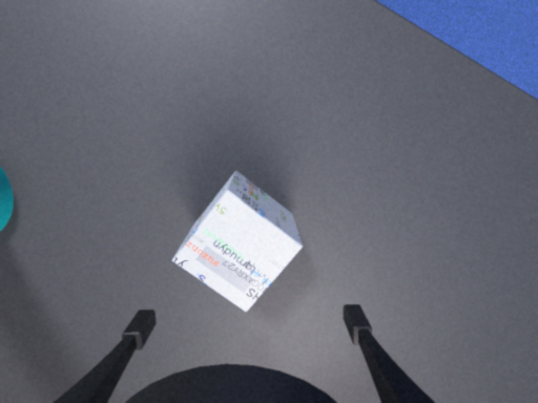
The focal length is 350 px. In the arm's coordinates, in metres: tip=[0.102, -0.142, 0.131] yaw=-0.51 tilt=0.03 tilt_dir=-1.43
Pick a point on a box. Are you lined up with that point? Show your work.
Box: at (240, 242)
Spot straight below the gripper: (253, 251)
Error right in the image ≈ -0.008 m
Error up in the image ≈ 0.006 m
Image right, in the arm's axes = (cos(yaw), sin(yaw)) = (cos(-0.51), sin(-0.51)) = (0.873, -0.488)
Image up, in the arm's axes = (-sin(yaw), cos(yaw)) = (0.488, 0.873)
Move = error right × image right + error up × image up = -0.008 × (0.873, -0.488) + 0.006 × (0.488, 0.873) = (-0.004, 0.009) m
New position = tip + move = (0.102, -0.142) + (-0.004, 0.009) = (0.098, -0.133) m
Distance to move = √((-0.004)² + 0.009²) = 0.010 m
Lined up (within 0.02 m)? 0.010 < 0.02, so yes
